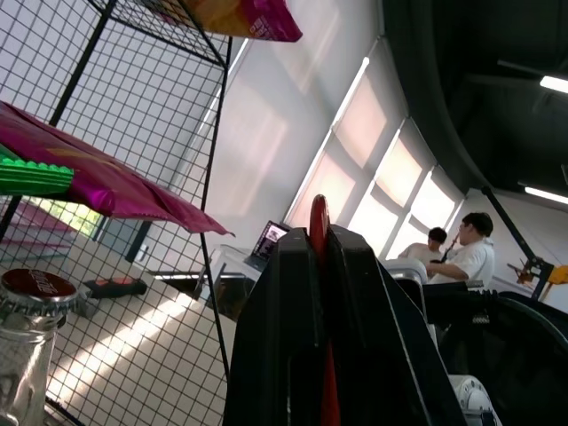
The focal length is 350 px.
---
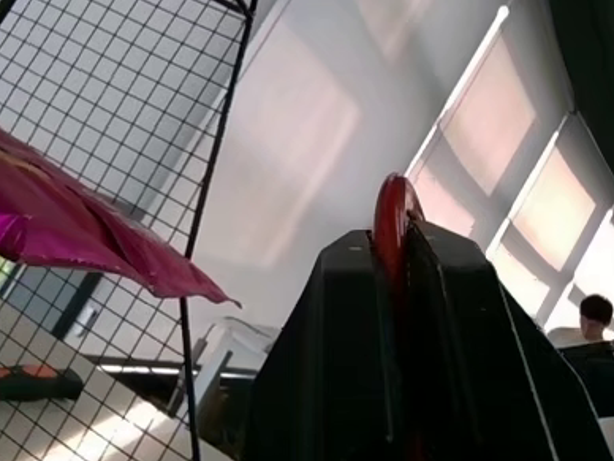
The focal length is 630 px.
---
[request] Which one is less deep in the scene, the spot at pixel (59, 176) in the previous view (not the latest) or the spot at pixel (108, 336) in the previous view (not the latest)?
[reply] spot at pixel (59, 176) in the previous view (not the latest)
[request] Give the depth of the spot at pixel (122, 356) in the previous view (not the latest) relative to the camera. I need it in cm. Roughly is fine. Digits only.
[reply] 41
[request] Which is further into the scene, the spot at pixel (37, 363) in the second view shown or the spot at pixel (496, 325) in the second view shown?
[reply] spot at pixel (37, 363) in the second view shown
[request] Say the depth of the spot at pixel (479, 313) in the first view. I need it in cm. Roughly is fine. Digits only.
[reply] 18
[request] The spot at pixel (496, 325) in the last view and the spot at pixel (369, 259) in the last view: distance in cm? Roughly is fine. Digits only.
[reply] 2
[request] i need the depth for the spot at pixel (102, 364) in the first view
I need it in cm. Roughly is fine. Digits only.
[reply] 38
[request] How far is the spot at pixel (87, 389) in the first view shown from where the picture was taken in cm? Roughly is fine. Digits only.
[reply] 34
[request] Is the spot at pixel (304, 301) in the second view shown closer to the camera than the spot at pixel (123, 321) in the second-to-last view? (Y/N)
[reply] Y
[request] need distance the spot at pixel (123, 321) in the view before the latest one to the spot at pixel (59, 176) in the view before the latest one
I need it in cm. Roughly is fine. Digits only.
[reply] 42
